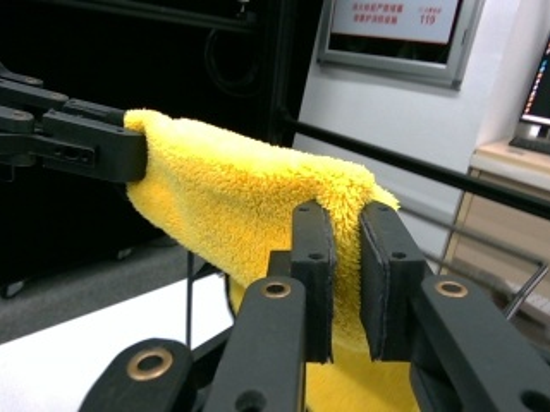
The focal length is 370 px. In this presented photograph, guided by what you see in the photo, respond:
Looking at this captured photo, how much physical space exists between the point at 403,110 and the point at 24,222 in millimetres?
1407

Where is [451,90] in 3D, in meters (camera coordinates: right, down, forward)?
(0.605, -0.398, 1.228)

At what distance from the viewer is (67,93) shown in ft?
3.84

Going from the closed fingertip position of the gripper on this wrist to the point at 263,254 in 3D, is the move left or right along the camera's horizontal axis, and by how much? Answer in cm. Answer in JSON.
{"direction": "left", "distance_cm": 2.2}

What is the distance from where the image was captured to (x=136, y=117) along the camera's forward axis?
176 mm

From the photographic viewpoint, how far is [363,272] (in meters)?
0.09

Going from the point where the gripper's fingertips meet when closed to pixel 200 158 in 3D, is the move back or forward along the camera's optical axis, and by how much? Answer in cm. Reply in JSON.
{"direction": "forward", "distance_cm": 3.6}

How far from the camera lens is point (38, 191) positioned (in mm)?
1344

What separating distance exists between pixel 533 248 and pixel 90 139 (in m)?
1.38

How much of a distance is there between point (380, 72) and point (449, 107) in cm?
31.1

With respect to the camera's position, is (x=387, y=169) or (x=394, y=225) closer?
(x=394, y=225)

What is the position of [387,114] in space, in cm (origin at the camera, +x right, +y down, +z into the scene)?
(44.2, -36.0, 142.8)

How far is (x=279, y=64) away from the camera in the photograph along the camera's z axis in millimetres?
1407

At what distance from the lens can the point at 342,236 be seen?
0.10 meters

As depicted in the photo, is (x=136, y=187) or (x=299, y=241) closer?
(x=299, y=241)

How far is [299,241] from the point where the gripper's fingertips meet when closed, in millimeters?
32

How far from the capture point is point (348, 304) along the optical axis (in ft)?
0.31

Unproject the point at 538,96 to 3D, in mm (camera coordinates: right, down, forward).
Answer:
(1044, -433, 1383)

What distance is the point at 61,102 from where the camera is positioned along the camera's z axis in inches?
7.24

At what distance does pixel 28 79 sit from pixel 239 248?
0.15 m

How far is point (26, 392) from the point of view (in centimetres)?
40.0

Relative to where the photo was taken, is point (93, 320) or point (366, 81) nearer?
point (93, 320)

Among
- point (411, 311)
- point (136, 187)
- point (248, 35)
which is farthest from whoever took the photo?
point (248, 35)

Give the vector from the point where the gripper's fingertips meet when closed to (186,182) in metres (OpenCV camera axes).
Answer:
(-0.054, -0.016, 0.043)

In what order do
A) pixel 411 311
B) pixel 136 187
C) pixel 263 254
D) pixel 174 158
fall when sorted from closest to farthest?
pixel 411 311
pixel 263 254
pixel 174 158
pixel 136 187

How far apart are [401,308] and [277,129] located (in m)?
1.49

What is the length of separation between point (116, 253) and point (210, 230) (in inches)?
65.13
